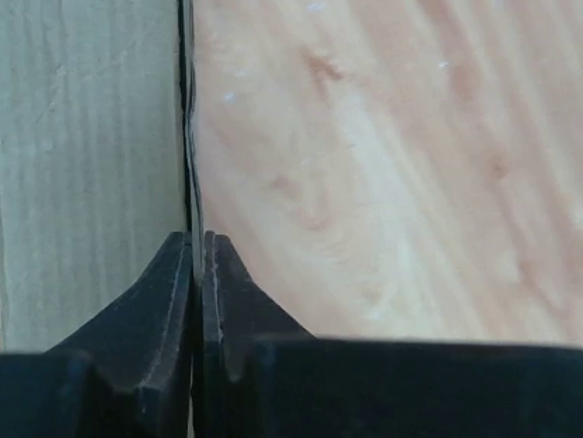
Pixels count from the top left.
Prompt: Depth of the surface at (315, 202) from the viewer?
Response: about 10.9 inches

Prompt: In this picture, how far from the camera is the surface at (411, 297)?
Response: about 12.3 inches

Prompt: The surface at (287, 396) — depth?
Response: about 1.3 inches

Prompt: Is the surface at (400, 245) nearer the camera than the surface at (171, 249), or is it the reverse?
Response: the surface at (171, 249)

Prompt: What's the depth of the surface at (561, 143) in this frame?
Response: about 13.1 inches

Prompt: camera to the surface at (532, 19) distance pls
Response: about 12.1 inches

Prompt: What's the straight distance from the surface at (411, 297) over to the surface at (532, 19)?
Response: about 5.8 inches

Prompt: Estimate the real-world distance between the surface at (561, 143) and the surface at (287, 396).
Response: about 13.1 inches

